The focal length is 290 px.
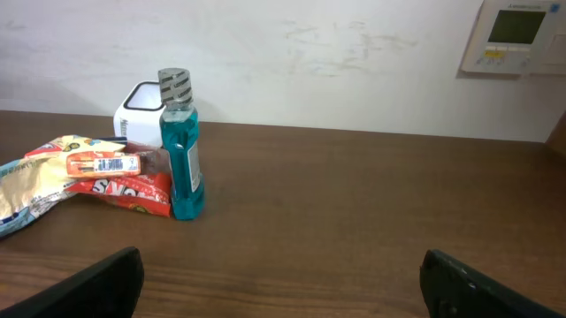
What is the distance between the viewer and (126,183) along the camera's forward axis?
0.349 meters

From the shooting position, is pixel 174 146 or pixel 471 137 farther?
pixel 471 137

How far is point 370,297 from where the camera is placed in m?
0.277

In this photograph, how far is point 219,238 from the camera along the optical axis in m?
0.333

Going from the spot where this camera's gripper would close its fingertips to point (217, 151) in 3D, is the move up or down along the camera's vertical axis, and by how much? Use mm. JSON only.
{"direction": "up", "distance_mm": 47}

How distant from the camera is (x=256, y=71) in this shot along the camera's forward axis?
22.92 inches

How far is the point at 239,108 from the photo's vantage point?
24.53 inches

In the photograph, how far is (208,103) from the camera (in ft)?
2.036

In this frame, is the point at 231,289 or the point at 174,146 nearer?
the point at 231,289

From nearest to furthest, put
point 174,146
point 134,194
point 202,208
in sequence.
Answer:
point 174,146, point 134,194, point 202,208

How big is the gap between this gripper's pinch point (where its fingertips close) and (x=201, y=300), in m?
0.209

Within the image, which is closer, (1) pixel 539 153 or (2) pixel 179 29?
(2) pixel 179 29

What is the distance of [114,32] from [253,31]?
0.890 feet

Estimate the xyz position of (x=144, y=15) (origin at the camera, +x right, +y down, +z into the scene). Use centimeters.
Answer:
(-25.6, -26.9, 53.6)

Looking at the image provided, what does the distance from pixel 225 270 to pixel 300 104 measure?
406 mm

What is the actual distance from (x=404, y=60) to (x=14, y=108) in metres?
0.850

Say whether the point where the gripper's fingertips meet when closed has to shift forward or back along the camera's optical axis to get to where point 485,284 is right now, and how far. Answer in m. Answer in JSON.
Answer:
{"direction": "back", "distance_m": 0.027}

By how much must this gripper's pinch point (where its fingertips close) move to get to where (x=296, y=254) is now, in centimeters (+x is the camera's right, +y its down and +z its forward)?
(1.8, 7.3, 22.4)

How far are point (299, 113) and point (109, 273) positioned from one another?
56.9cm

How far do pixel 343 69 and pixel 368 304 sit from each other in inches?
17.38

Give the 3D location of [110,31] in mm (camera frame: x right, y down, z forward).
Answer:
(-331, -246, 553)

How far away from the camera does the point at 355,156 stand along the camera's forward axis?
53.1cm

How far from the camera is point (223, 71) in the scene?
58.6cm

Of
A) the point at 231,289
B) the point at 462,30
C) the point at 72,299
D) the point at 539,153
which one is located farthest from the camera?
the point at 539,153

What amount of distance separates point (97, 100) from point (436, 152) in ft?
2.365

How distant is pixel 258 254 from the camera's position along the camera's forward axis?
316 mm

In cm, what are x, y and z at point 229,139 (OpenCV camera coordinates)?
(-10.1, -3.7, 56.8)
